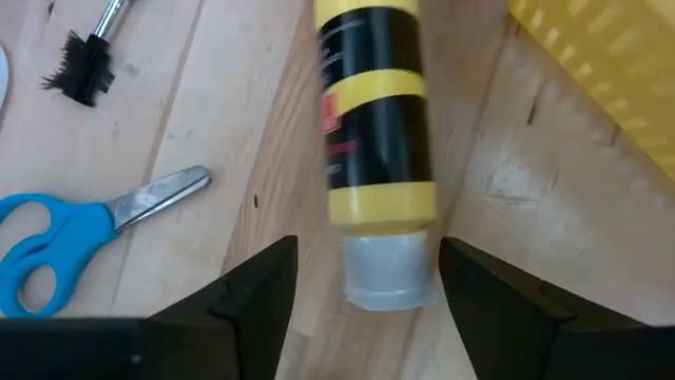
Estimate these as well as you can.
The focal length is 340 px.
Gripper's trailing side when heading for the blue scissors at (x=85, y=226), camera view: left or right? Answer in JSON. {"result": "right"}
Which side of the yellow paint bottle at (x=381, y=183) needs a block so the blue scissors can't slide sideways into it, left or right, from the camera's view? Answer in JSON. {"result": "left"}
Judging sizes from this photo as if everything were the same distance away, would you underestimate or overestimate the size of the yellow paint bottle at (x=381, y=183) relative to the blue scissors? Answer in JSON. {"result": "overestimate"}
First claim: the yellow paint bottle at (x=381, y=183) is closer to the camera than the blue scissors. Second claim: the blue scissors is closer to the camera than the yellow paint bottle at (x=381, y=183). Which should be rejected, the first claim or the second claim? Answer in JSON. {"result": "the second claim"}
